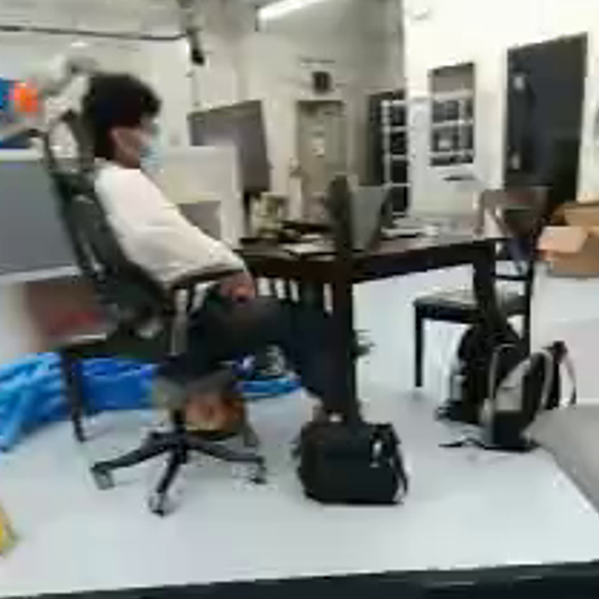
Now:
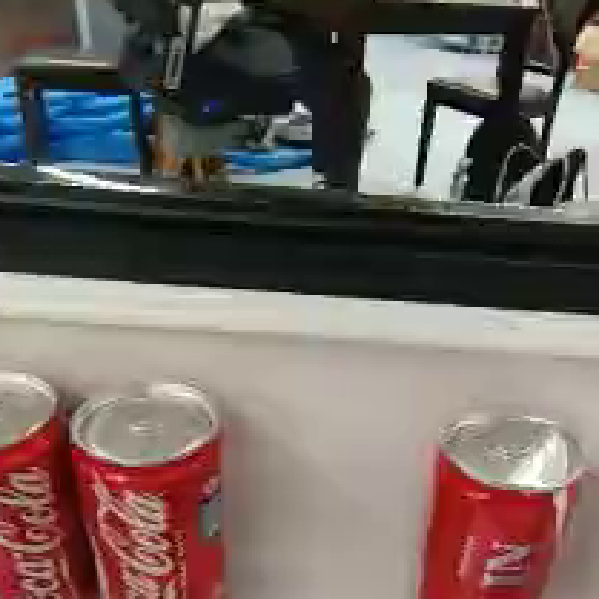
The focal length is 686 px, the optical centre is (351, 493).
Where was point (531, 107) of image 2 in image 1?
[509, 308]
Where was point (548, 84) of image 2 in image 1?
[520, 288]
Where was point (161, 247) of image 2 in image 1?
out of view
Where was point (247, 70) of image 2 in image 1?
[255, 325]
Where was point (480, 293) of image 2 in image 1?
out of view
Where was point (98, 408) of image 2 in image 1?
out of view
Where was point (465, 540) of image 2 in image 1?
out of view
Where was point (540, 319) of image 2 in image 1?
out of view
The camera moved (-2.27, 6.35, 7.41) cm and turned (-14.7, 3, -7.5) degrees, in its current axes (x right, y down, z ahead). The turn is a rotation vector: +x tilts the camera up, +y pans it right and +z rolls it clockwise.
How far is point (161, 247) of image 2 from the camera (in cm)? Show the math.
In image 1: out of view, so can't triangulate
Depth by eye ≈ 24.6 cm
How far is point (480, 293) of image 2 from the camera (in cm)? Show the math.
In image 1: out of view, so can't triangulate
Depth by eye ≈ 25.5 cm
